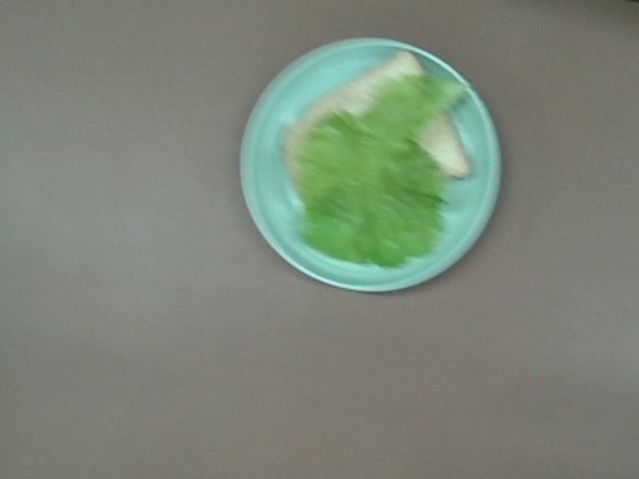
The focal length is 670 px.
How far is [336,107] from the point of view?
1.682 ft

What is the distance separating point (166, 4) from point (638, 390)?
1.596ft

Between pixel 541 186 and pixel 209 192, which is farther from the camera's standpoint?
pixel 209 192

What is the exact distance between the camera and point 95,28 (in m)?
0.576

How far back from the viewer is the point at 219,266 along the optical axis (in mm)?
543

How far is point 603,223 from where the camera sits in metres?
0.503

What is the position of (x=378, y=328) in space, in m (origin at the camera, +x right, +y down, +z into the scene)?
(0.046, 0.070, 0.521)

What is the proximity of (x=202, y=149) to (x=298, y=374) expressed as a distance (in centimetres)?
19.8

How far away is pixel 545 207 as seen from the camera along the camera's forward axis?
51.1cm

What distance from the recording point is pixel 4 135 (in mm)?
578

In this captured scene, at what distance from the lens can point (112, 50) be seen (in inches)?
22.54

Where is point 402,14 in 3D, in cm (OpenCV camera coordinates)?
(6.6, -17.8, 54.2)

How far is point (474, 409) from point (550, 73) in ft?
0.877

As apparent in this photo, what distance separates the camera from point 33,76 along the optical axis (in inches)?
22.82

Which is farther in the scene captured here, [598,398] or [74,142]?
[74,142]

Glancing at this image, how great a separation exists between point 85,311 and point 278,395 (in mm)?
174

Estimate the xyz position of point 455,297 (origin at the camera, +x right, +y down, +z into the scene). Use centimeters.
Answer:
(10.6, 4.5, 51.4)

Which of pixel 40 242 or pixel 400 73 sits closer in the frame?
pixel 400 73

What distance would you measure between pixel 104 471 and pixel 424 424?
0.263m

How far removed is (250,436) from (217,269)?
13.6 cm

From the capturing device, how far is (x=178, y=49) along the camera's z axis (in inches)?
22.24
